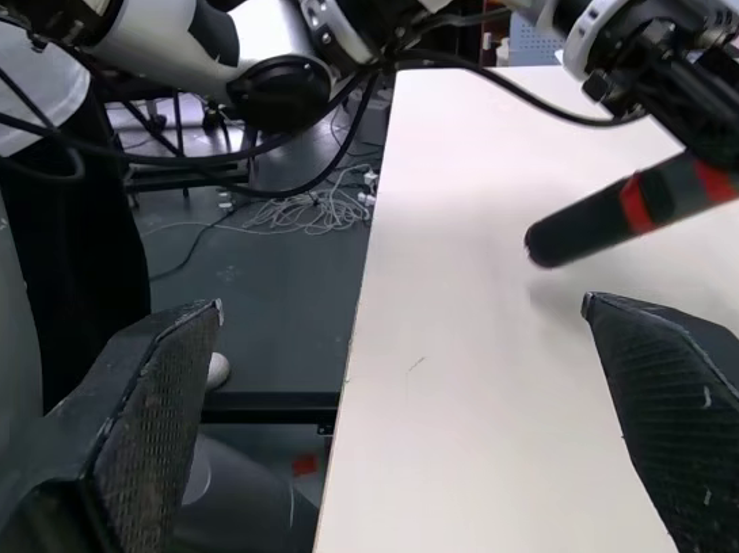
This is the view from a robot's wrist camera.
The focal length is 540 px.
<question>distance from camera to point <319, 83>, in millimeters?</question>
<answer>336 millimeters.</answer>
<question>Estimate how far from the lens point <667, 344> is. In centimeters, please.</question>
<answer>7.8 centimeters.</answer>
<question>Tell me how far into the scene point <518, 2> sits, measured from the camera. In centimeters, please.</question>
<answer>29.2 centimeters.</answer>
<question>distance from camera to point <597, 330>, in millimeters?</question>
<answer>102 millimeters.</answer>
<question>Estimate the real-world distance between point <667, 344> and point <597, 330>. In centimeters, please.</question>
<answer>2.4 centimeters.</answer>
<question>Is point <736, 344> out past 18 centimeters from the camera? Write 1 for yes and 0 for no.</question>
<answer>0</answer>
